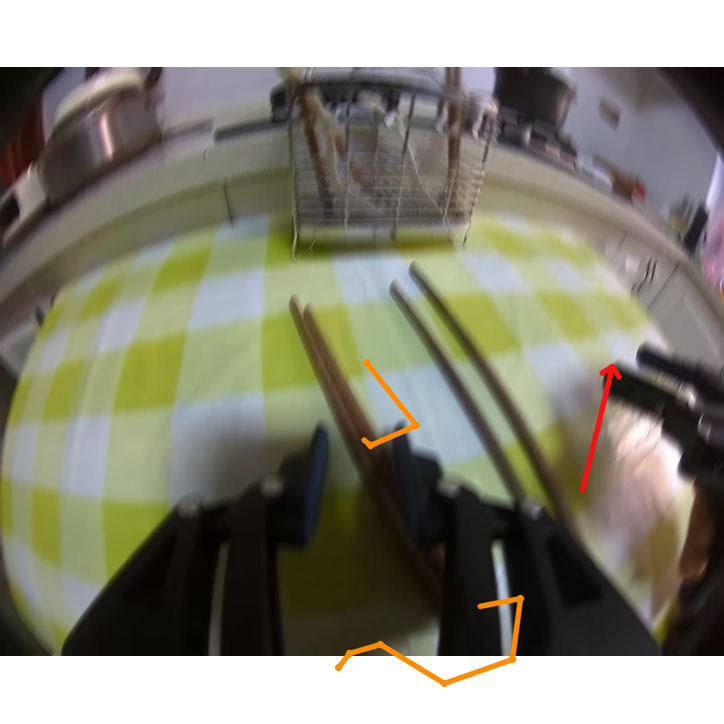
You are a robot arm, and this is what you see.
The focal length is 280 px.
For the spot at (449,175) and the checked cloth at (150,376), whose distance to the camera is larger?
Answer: For the spot at (449,175) versus the checked cloth at (150,376), the deeper object is the spot at (449,175).
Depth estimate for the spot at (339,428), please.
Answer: As far as I can tell, the spot at (339,428) is 13.5 centimetres from the camera.
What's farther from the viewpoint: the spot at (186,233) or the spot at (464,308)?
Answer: For the spot at (186,233) versus the spot at (464,308), the deeper object is the spot at (186,233).
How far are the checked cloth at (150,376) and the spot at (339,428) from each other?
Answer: Going straight from the checked cloth at (150,376) to the spot at (339,428) covers 13.0 centimetres.
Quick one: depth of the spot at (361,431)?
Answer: The distance between the lens and the spot at (361,431) is 13.4 centimetres.
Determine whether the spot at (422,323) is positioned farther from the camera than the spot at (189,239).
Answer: No.
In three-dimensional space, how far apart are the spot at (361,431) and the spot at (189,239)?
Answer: The direct distance between the spot at (361,431) and the spot at (189,239) works out to 27.6 centimetres.
